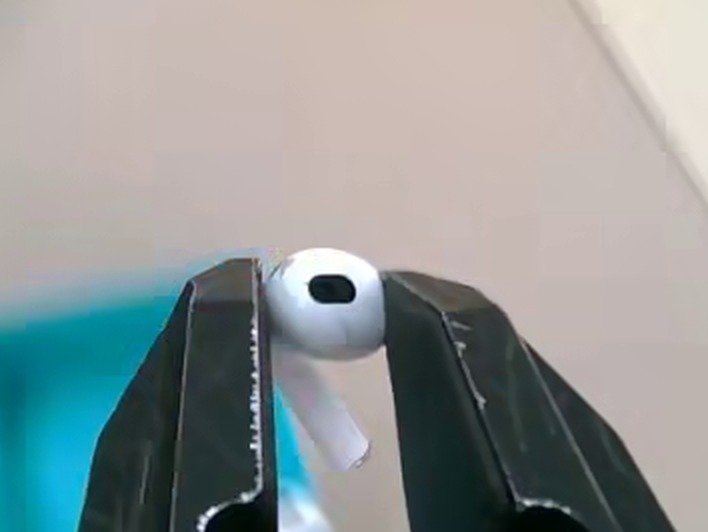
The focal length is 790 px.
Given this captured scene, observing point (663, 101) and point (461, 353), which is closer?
point (461, 353)

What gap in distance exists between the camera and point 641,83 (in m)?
0.28

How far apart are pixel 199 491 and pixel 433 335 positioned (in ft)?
0.10

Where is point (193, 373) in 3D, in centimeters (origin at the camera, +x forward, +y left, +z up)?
(6.9, 1.4, -1.0)

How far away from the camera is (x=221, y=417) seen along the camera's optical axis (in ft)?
0.21

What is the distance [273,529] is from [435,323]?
1.08 inches

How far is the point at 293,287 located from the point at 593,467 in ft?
0.15

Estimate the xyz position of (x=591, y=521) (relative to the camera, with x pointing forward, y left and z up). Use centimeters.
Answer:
(6.3, -1.8, -2.0)

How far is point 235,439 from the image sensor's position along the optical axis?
0.06 m

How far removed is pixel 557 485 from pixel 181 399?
3.1 cm

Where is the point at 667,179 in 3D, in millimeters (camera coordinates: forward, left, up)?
(264, -100, 28)

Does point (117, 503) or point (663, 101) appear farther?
point (663, 101)

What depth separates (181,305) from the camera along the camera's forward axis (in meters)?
0.08

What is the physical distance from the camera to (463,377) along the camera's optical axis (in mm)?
72

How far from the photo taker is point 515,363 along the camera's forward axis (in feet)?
0.24

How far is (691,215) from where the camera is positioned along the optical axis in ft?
0.85

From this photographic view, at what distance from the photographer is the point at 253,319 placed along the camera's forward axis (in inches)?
3.08

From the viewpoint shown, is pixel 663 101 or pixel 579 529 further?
pixel 663 101

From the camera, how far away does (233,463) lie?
6.2 cm
